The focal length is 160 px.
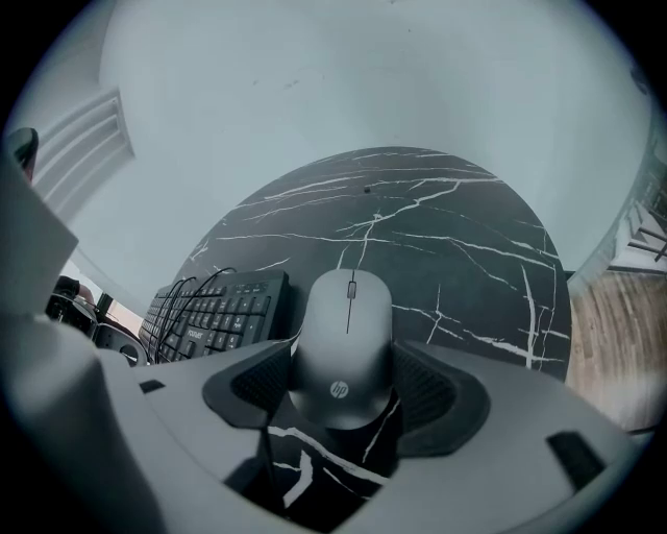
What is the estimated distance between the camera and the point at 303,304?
15.7cm

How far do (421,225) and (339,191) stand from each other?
18.6 cm

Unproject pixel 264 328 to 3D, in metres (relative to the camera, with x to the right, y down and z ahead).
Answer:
(-0.063, 0.056, 0.127)

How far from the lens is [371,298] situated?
9.7 cm

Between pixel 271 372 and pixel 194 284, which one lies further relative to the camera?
pixel 194 284

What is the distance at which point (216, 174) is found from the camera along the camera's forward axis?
2.377ft

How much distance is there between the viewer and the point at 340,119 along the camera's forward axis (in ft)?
1.334

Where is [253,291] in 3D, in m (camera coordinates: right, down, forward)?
(-0.088, 0.029, 0.157)

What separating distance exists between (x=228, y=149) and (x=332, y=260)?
33.55 inches

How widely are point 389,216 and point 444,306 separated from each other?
13.4 centimetres

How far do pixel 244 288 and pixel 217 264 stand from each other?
19.6 centimetres

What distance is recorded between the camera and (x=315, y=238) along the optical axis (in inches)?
8.77

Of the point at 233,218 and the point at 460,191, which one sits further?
the point at 233,218

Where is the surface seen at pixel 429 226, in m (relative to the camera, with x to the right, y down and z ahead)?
(0.110, -0.044, 0.166)

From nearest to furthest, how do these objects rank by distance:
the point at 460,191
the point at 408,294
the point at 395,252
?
1. the point at 408,294
2. the point at 395,252
3. the point at 460,191

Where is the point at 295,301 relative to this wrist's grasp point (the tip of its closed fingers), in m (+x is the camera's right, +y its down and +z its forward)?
(-0.035, -0.013, 0.055)

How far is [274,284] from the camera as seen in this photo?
155mm

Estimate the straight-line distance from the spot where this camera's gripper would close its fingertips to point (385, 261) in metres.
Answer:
0.095

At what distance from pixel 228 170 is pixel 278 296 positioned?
0.929m

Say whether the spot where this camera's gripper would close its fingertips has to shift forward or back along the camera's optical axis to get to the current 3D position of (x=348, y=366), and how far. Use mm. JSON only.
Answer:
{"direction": "back", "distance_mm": 32}

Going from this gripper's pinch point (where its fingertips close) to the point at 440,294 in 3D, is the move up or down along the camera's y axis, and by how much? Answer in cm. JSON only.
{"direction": "up", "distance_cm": 2.8}

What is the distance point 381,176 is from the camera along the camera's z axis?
0.930 feet

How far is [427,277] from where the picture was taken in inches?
5.10

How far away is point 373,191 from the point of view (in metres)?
0.255

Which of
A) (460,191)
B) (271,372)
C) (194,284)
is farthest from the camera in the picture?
(194,284)

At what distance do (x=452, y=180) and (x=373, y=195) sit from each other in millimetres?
139

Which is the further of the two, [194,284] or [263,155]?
[263,155]
